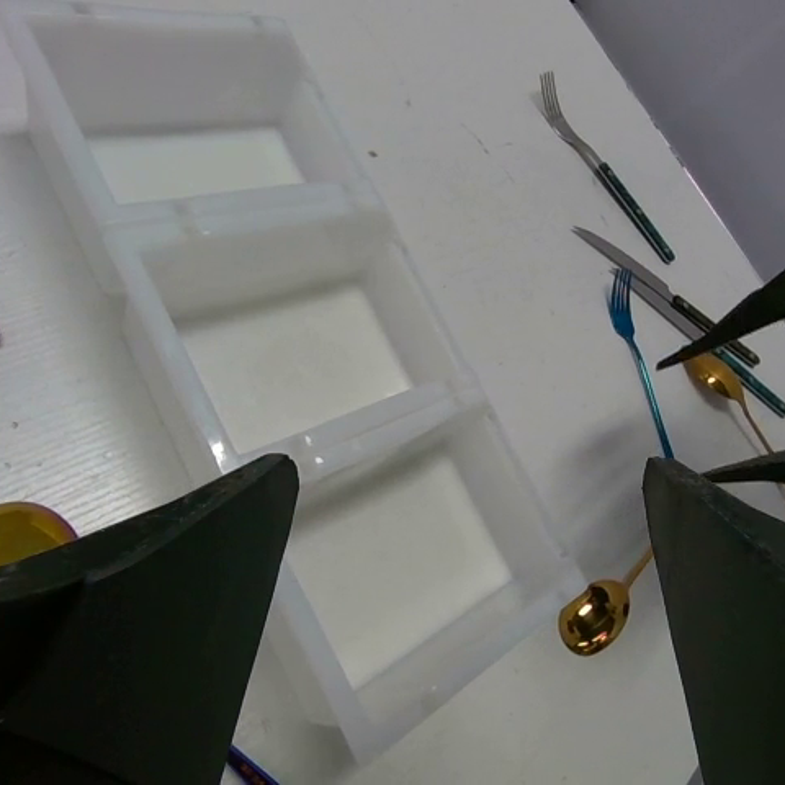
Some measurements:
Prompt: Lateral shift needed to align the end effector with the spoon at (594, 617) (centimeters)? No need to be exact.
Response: 7 cm to the right.

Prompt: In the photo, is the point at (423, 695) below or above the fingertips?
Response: Below.

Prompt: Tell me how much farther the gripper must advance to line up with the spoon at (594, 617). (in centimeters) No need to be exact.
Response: Approximately 7 cm.

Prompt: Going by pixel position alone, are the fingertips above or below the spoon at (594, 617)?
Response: Above.

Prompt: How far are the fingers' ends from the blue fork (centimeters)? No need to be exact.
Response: Approximately 45 cm.

